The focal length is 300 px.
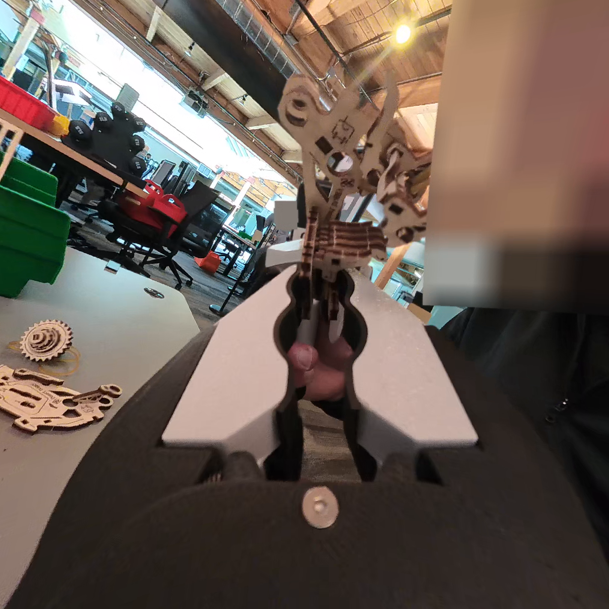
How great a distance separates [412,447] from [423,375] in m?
0.020

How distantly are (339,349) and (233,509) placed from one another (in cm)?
21.3

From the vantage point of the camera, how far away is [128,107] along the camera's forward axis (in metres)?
4.681

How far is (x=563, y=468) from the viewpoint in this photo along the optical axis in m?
0.224

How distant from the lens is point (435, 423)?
0.065 metres

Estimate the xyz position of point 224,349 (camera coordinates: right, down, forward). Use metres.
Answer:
(-0.022, 0.013, 0.087)

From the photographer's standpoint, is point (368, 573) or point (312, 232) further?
point (312, 232)

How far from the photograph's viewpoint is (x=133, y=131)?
1.497m

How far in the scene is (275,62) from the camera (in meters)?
3.316

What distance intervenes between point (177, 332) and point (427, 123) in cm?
460.2

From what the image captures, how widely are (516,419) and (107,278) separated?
22.14 inches

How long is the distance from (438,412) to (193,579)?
2.09 inches

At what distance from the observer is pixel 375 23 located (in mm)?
3062

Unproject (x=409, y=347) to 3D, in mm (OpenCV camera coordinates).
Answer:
(30, 12, 85)

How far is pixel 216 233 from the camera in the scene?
126.95 inches

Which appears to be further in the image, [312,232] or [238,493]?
[312,232]

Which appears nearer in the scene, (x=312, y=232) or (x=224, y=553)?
(x=224, y=553)

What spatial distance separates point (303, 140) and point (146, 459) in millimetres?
111

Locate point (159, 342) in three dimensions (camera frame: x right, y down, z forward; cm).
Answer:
(-18.1, 4.8, 39.7)

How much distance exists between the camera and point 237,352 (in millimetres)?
86

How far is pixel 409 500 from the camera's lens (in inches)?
1.96
